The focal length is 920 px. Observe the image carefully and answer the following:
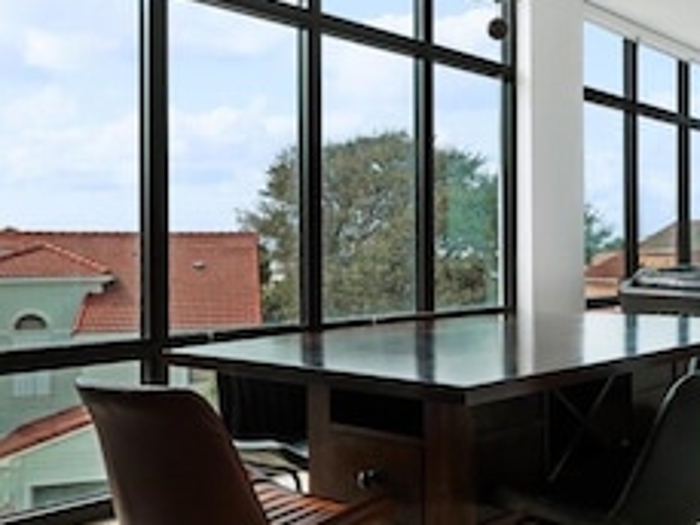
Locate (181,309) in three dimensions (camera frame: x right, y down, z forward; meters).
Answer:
(-0.69, 0.20, 4.17)

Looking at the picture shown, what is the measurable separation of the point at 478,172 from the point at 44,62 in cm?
272

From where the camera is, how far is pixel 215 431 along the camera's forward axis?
152cm

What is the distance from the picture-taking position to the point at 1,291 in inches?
145

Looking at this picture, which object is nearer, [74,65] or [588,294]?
[74,65]

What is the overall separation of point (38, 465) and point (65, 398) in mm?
266

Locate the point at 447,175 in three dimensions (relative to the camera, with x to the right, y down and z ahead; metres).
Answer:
(0.60, -0.52, 5.44)

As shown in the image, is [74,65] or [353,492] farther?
[74,65]

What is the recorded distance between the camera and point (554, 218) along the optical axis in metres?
5.93

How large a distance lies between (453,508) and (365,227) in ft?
10.5

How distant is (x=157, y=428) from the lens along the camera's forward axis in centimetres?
155

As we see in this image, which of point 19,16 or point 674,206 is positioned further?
point 674,206

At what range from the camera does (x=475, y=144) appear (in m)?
5.67

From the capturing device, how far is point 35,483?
381 cm

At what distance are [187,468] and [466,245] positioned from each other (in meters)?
4.16

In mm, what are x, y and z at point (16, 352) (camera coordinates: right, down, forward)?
(-1182, 328, 3658)

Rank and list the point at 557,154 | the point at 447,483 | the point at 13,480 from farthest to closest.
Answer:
1. the point at 557,154
2. the point at 13,480
3. the point at 447,483

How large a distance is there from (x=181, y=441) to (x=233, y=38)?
124 inches

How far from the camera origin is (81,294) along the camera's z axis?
388 cm

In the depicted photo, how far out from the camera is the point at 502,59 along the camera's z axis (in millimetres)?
5765

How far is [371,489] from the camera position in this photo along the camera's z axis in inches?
76.1

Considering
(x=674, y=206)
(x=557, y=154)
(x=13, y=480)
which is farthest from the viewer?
(x=674, y=206)

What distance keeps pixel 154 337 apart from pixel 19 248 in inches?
25.2
